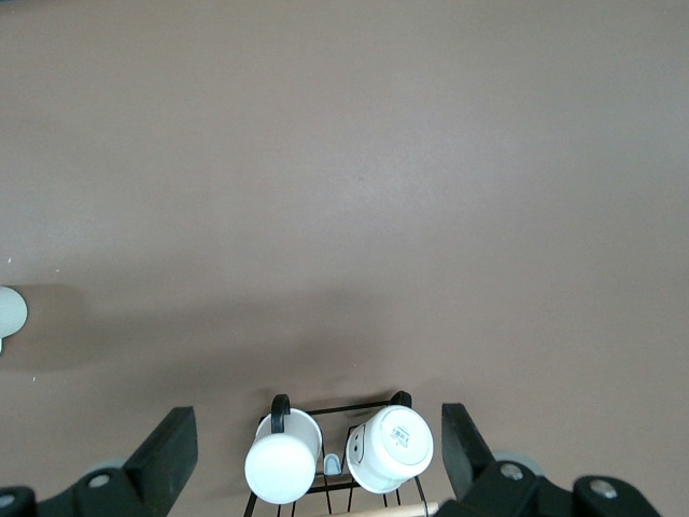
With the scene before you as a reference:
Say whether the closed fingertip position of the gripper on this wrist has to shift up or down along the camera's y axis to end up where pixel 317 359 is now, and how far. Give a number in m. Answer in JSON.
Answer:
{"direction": "down", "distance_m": 0.094}

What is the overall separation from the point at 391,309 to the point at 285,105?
34.4 cm

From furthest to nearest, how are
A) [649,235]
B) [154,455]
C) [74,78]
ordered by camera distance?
1. [649,235]
2. [74,78]
3. [154,455]

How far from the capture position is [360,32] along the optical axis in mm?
604

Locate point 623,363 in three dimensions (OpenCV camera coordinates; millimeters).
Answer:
(442, 165, 659)

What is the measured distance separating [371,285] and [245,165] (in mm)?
261

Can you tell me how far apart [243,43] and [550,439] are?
775 mm

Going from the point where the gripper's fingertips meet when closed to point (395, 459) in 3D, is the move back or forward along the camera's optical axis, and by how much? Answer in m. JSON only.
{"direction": "forward", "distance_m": 0.349}

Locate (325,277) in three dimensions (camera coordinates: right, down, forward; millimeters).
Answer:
(-33, 26, 635)

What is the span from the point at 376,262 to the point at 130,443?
479 millimetres

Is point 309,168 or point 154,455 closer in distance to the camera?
point 154,455

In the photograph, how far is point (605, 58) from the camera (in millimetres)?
616

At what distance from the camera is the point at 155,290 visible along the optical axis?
0.630 meters

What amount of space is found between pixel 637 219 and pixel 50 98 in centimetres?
90.0

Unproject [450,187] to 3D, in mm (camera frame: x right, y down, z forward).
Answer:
(156, -109, 628)

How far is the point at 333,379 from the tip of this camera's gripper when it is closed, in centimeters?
50.3

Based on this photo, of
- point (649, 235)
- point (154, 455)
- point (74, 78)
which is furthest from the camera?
point (649, 235)

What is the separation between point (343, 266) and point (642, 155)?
486 millimetres

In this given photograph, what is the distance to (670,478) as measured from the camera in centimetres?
67.9

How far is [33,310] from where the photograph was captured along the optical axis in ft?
2.059

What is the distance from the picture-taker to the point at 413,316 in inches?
25.35

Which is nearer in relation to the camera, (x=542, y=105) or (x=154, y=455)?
(x=154, y=455)

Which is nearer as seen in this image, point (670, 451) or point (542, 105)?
point (542, 105)

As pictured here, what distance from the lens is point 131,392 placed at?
0.643 m

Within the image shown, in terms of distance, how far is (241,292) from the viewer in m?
0.634

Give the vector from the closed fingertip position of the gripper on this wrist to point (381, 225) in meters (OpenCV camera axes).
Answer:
(0.063, -0.112, 0.467)

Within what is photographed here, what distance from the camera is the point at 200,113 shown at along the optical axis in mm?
608
